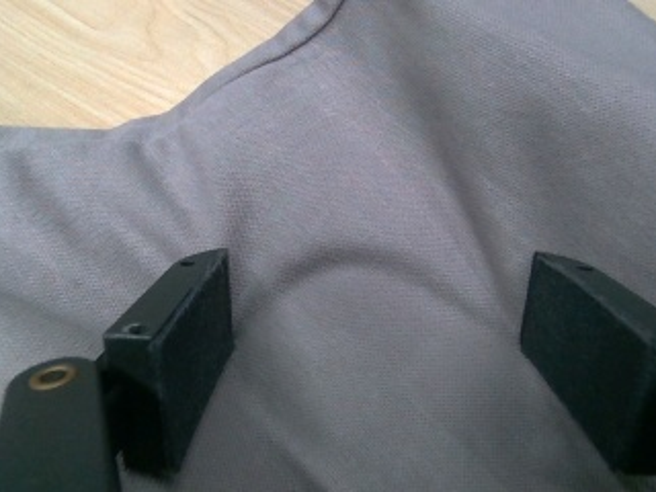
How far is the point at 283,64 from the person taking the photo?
0.540 feet

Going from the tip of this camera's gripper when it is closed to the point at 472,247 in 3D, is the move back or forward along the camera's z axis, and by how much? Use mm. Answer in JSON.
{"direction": "forward", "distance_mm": 22}

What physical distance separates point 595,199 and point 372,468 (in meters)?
0.105

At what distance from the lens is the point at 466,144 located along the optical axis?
0.144 meters

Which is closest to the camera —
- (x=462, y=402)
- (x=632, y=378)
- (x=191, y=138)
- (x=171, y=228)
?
(x=632, y=378)

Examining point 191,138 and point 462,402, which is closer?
point 462,402

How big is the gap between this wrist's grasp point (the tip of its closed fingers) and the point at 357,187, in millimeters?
36

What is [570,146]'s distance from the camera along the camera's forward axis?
0.137 meters

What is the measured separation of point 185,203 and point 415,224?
0.222 ft

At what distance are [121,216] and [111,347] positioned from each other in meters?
0.077

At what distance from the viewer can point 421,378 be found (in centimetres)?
8.8

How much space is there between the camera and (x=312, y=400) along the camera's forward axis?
0.084 meters

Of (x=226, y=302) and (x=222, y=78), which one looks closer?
(x=226, y=302)

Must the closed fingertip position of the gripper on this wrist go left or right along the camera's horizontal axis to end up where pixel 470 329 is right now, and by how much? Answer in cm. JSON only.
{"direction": "right", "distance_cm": 2.0}

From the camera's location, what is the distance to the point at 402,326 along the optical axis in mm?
93

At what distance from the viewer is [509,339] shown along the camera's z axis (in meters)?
0.092

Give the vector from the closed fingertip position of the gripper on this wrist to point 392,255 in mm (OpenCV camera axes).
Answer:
(9, -4, 19)

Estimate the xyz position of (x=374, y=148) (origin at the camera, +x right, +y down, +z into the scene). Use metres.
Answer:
(0.015, -0.032, 0.145)

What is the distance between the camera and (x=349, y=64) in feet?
0.541

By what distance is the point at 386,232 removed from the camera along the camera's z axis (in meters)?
0.133

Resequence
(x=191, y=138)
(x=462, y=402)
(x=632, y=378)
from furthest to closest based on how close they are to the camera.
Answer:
(x=191, y=138)
(x=462, y=402)
(x=632, y=378)

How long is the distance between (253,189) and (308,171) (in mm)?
18

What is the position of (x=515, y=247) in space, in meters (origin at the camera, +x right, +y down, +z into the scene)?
(0.055, 0.000, 0.130)

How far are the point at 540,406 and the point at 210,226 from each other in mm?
87

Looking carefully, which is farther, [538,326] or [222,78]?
[222,78]

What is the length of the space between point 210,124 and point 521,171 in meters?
0.101

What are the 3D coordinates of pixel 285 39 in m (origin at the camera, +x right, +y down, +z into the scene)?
(-0.016, -0.080, 0.172)
